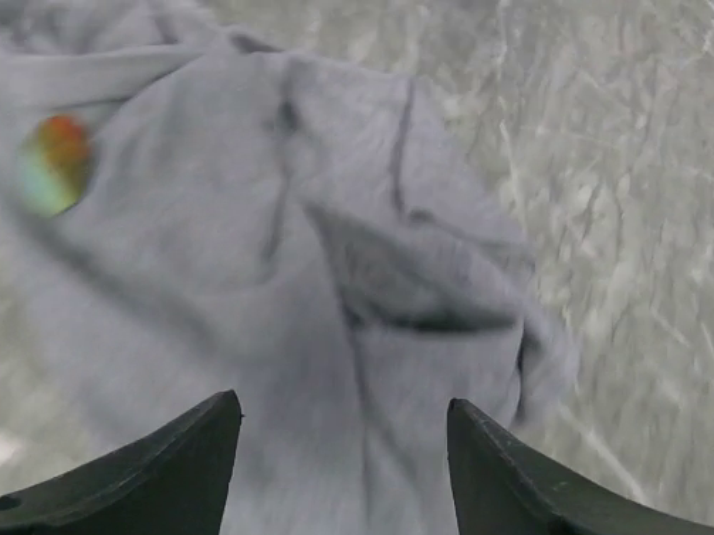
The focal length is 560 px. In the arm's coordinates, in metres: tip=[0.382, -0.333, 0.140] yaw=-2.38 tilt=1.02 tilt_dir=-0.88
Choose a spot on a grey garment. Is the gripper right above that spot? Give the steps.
Grey garment: pixel (284, 237)
Where the gripper would land: (323, 413)
Error right in the image ~ -0.021 m
Error up in the image ~ 0.085 m
Image right, in the arm's axes = (cos(yaw), sin(yaw)) = (cos(-2.38), sin(-2.38)) = (-0.724, -0.690)
Image up, in the arm's axes = (-sin(yaw), cos(yaw)) = (0.690, -0.724)
Move = error right * image right + error up * image up = -0.021 * (-0.724, -0.690) + 0.085 * (0.690, -0.724) = (0.074, -0.047) m
Target = tip + move = (0.382, -0.333) + (0.074, -0.047) = (0.456, -0.380) m
Distance to move = sqrt(0.074**2 + (-0.047)**2) = 0.088 m
Lined up (within 0.02 m)? 0.088 >= 0.02, so no
